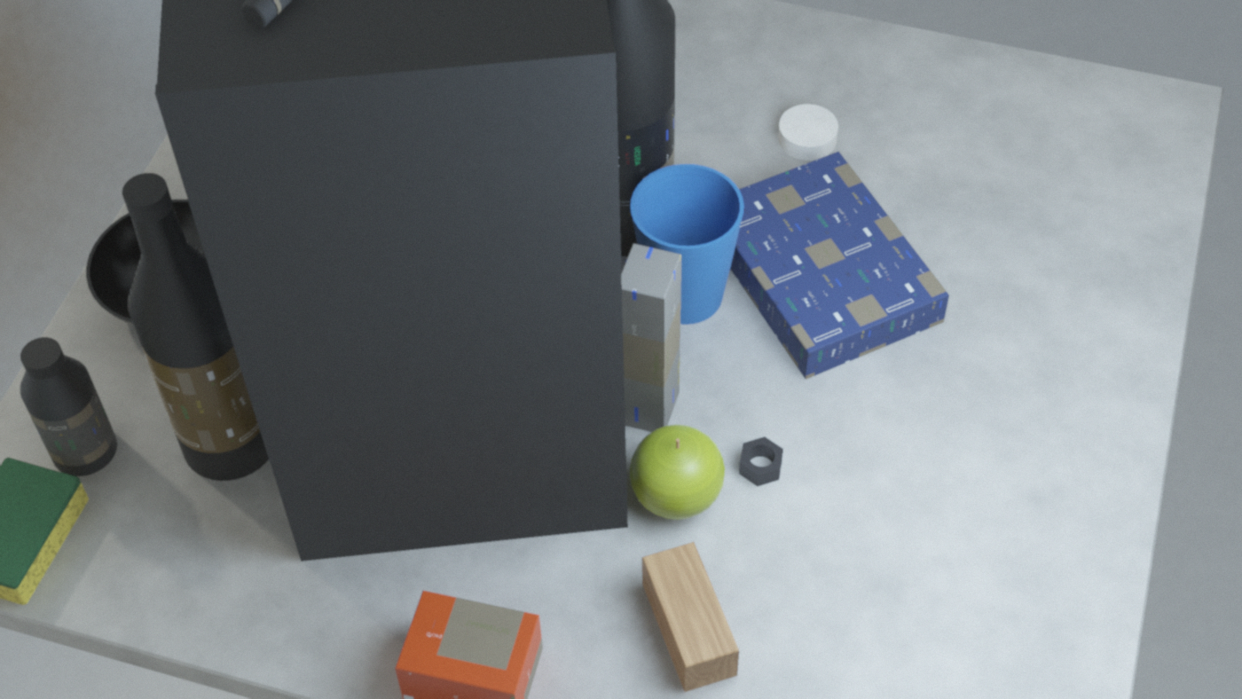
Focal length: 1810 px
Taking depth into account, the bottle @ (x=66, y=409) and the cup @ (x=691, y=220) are 52 centimeters apart.
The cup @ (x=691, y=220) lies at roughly 151 centimeters from the camera.
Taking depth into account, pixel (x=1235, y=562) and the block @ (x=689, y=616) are 122 centimeters apart.
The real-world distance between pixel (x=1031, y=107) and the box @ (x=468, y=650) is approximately 75 centimeters.
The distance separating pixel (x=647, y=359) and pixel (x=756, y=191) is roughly 25 centimeters.
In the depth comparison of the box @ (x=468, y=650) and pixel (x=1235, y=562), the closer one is the box @ (x=468, y=650).
